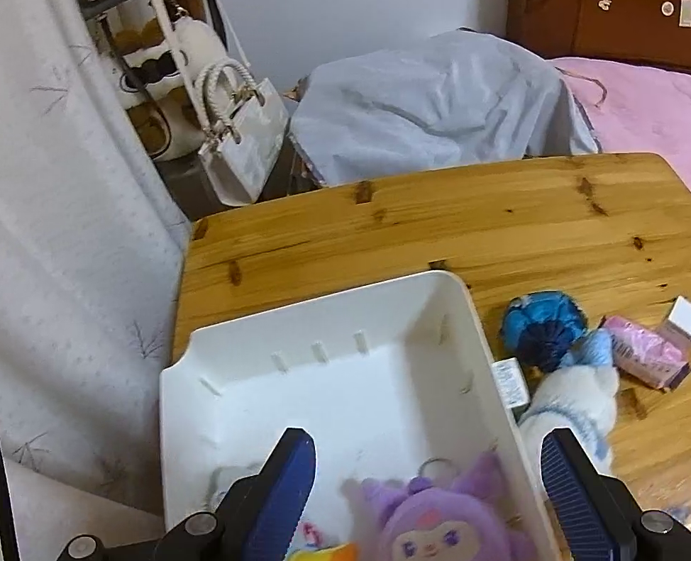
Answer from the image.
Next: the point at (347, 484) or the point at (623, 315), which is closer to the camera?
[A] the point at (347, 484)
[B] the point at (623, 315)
A
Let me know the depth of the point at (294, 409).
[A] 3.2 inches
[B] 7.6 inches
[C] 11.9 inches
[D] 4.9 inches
C
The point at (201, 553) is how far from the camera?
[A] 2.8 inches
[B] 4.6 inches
A
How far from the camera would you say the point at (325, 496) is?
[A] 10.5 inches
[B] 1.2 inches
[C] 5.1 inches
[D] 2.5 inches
A
